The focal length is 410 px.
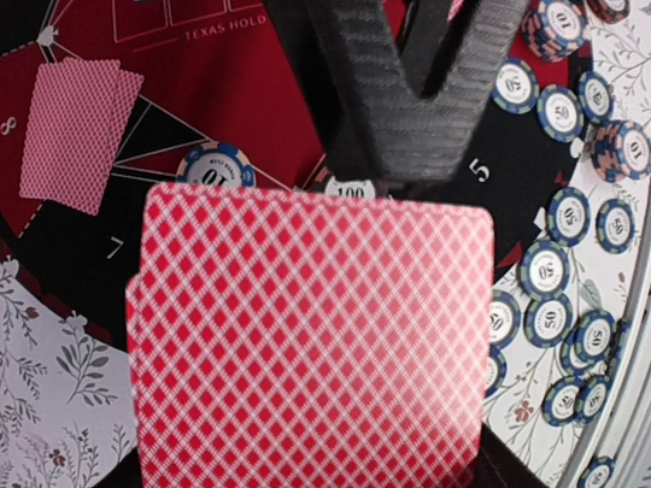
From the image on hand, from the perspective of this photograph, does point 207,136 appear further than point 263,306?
Yes

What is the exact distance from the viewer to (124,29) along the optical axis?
208 mm

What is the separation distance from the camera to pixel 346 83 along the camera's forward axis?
6.1 cm

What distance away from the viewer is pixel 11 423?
0.712 ft

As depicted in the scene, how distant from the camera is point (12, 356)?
215 millimetres

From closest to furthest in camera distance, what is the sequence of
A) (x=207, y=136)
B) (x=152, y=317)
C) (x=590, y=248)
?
1. (x=152, y=317)
2. (x=207, y=136)
3. (x=590, y=248)

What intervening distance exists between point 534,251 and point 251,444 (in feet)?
0.746

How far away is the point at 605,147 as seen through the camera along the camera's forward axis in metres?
0.225

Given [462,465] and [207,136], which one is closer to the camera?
[462,465]

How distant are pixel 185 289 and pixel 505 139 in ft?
0.746

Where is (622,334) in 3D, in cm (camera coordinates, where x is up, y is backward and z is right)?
(-6.7, -23.8, 21.2)

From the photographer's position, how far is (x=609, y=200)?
0.791 feet

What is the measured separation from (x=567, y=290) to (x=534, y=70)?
0.148m

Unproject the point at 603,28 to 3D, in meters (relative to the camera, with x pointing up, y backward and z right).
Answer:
(0.163, -0.237, 0.217)

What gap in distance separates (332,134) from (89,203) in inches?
7.04

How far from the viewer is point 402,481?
6.7 cm

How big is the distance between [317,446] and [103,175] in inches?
8.25

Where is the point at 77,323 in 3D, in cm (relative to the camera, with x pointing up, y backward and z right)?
(-5.0, -21.6, -15.0)

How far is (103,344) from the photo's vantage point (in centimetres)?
22.0

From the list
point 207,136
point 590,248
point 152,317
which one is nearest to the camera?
point 152,317

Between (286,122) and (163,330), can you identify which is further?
(286,122)

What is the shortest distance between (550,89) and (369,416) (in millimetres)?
252

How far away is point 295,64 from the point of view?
9.8 centimetres
